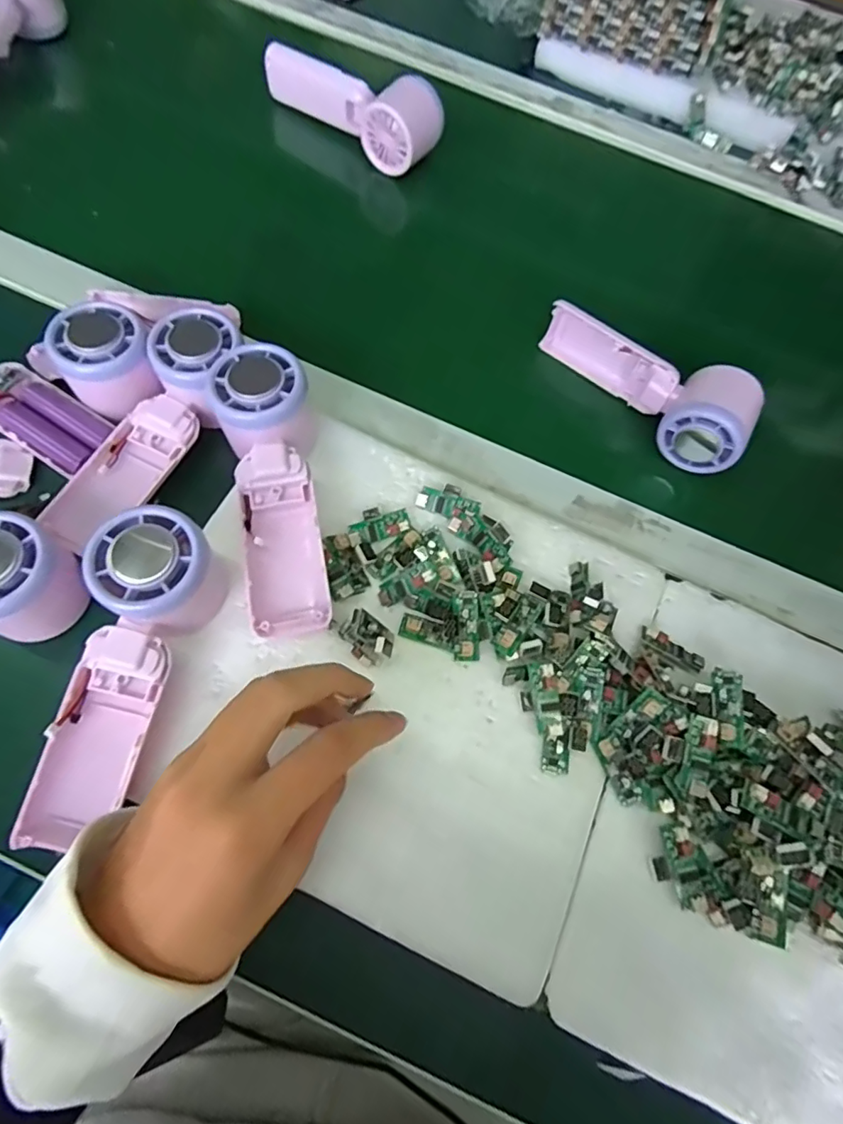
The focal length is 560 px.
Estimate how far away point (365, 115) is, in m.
0.476
